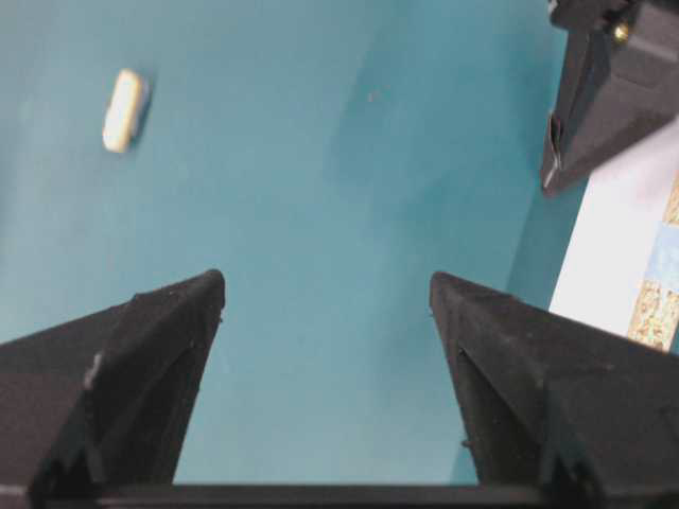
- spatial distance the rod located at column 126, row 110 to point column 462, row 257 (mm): 122
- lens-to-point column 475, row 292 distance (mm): 130
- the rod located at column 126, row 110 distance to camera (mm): 217
